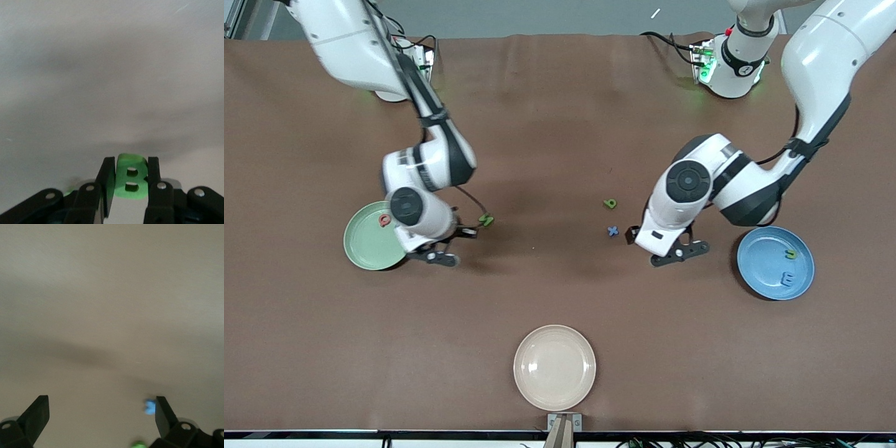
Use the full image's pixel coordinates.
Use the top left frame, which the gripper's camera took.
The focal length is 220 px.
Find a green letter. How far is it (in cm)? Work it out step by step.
Location: (131, 179)
Edge pixels: (130, 198), (134, 154)
Size in the image = sqrt((134 - 130)**2 + (198 - 154)**2) = 44 px
Real size ~ 3.0 cm
Distance = focal length * real size / size in the image = 220 * 3.0 / 44 = 15.0 cm
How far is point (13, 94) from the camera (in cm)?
17.5
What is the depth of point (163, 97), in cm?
17.9
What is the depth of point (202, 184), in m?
0.207
